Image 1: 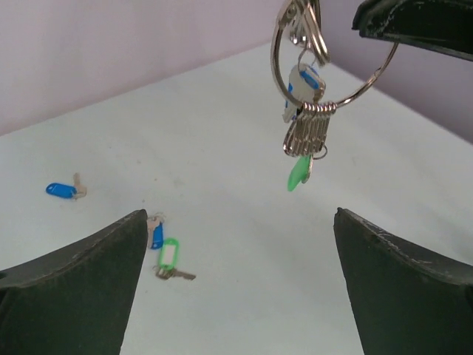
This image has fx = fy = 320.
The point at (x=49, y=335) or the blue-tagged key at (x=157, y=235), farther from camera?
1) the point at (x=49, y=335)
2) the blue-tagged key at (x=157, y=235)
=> 2) the blue-tagged key at (x=157, y=235)
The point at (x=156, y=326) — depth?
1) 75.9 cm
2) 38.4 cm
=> 2) 38.4 cm
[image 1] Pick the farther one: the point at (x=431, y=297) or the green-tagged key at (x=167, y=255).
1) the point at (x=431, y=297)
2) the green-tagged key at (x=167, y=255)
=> 2) the green-tagged key at (x=167, y=255)
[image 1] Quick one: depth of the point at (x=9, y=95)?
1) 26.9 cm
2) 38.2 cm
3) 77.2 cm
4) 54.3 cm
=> 4) 54.3 cm
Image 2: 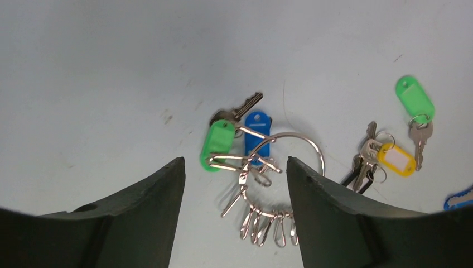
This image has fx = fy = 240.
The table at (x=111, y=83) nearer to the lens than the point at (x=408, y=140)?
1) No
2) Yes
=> 2) Yes
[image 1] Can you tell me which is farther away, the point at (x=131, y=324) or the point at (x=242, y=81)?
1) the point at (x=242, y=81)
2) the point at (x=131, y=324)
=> 1) the point at (x=242, y=81)
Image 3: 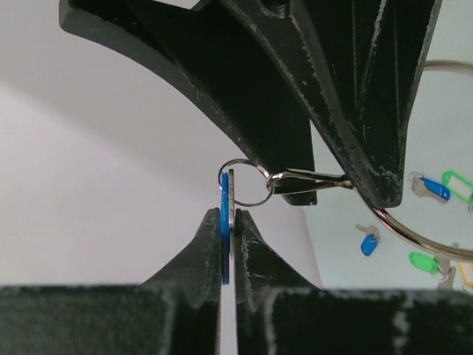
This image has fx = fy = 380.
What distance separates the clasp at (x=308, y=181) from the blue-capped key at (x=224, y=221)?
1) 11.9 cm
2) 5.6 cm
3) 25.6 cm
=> 2) 5.6 cm
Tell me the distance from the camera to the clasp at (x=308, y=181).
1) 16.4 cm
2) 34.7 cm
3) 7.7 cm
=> 1) 16.4 cm
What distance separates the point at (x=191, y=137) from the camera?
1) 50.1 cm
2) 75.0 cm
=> 2) 75.0 cm
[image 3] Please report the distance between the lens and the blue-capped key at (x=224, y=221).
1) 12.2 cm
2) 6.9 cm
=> 1) 12.2 cm
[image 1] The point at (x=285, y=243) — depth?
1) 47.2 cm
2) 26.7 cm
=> 1) 47.2 cm
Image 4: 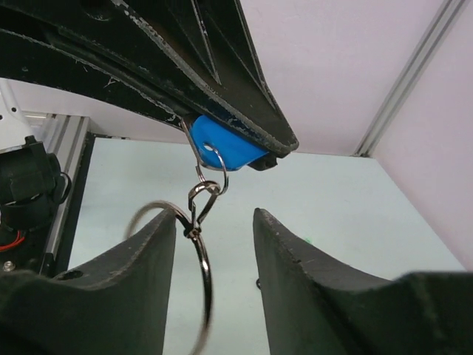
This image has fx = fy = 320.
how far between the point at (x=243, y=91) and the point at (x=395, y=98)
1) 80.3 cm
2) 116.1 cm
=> 1) 80.3 cm
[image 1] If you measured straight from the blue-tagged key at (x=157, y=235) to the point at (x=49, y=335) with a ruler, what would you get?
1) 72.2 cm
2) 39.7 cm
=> 2) 39.7 cm
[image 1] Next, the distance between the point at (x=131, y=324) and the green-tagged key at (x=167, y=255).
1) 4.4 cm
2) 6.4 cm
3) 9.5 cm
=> 3) 9.5 cm
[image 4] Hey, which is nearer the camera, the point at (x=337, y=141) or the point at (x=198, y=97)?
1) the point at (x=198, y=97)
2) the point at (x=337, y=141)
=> 1) the point at (x=198, y=97)
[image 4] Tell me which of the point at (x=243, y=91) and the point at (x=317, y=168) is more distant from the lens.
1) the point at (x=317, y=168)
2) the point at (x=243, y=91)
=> 1) the point at (x=317, y=168)
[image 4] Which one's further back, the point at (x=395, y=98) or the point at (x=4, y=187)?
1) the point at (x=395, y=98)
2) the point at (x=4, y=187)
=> 1) the point at (x=395, y=98)
